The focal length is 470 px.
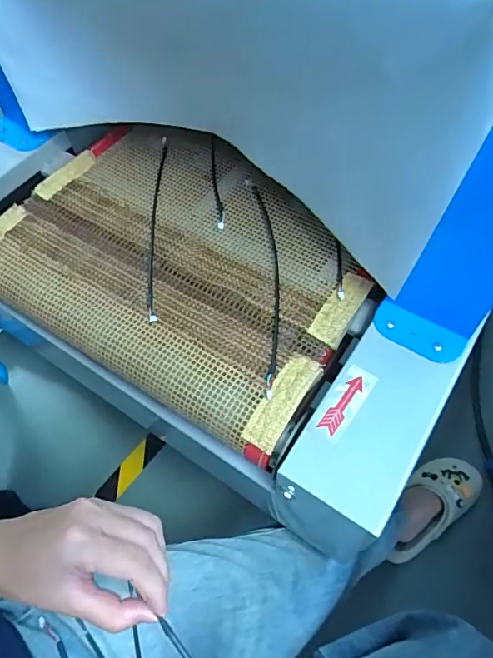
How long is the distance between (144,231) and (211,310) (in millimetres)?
129

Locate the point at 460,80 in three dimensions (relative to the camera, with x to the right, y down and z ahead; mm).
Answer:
(123, -143, 270)

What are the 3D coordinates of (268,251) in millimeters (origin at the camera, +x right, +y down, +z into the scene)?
(23, -80, 490)

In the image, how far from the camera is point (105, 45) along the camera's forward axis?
483 mm

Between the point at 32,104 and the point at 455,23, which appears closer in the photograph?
the point at 455,23

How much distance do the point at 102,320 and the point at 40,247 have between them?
0.120m

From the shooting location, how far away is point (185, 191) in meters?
0.546

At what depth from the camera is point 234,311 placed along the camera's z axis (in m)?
0.450

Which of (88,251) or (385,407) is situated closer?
(385,407)

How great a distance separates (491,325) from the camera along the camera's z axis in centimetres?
96.2

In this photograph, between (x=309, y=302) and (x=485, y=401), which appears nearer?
(x=309, y=302)

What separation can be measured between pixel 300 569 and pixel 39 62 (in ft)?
2.052

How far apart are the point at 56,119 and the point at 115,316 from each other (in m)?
0.277

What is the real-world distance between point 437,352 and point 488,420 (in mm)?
723

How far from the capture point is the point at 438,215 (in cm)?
33.4

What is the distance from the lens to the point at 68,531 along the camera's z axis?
0.259 m

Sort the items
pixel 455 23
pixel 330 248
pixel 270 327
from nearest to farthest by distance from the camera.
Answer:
pixel 455 23
pixel 270 327
pixel 330 248

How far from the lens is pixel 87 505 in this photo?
27.7 cm

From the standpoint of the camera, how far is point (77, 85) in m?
0.534

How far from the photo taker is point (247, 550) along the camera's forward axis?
0.501 m

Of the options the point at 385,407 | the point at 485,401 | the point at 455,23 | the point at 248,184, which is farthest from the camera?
the point at 485,401

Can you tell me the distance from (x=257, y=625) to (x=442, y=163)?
1.427ft

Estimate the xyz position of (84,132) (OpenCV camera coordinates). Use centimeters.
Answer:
(-19.9, -24.0, 57.5)
